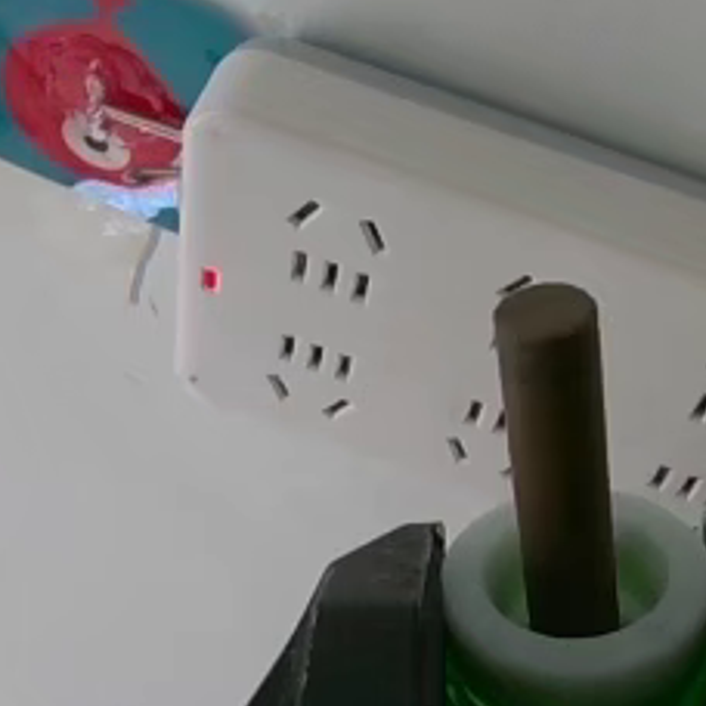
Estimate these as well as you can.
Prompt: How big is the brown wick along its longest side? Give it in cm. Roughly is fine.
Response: 3 cm

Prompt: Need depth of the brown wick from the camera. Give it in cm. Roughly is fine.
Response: 8 cm

